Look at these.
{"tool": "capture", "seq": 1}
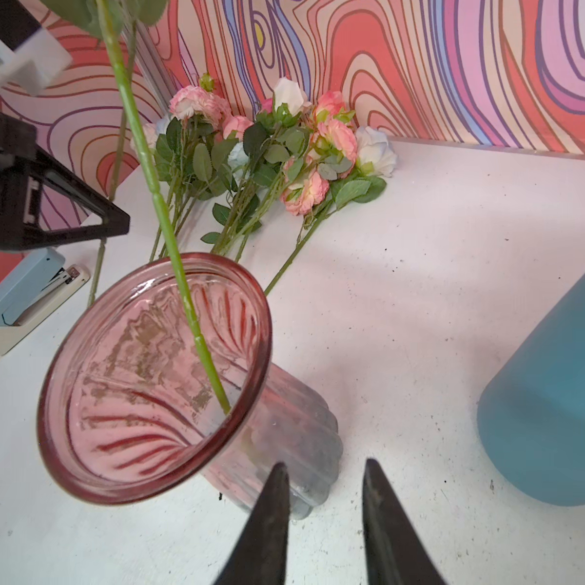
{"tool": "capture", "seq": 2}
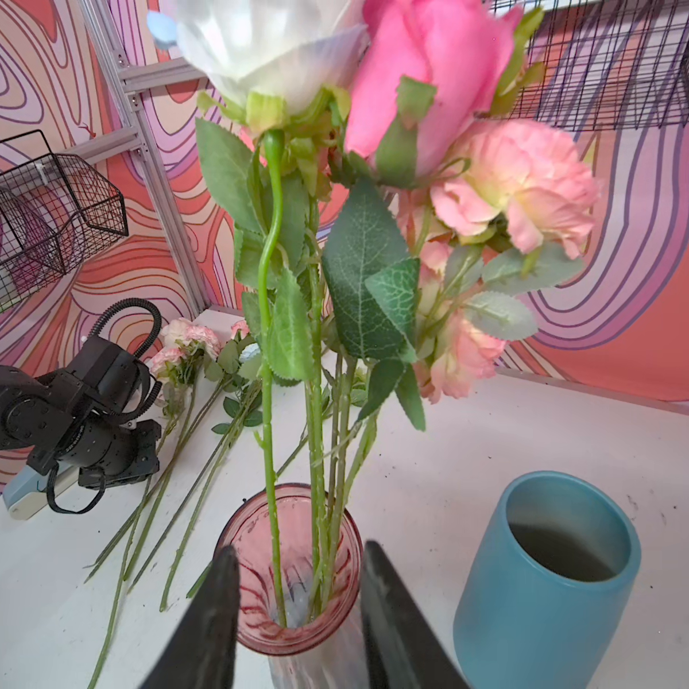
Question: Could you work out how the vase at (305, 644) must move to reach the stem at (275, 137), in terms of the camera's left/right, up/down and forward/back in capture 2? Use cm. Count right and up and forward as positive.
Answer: -1.3, 23.2, -8.8

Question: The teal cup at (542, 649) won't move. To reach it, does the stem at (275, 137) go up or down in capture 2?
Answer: down

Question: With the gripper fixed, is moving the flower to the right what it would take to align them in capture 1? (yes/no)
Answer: No.

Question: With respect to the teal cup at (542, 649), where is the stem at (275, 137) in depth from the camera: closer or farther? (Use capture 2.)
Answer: closer

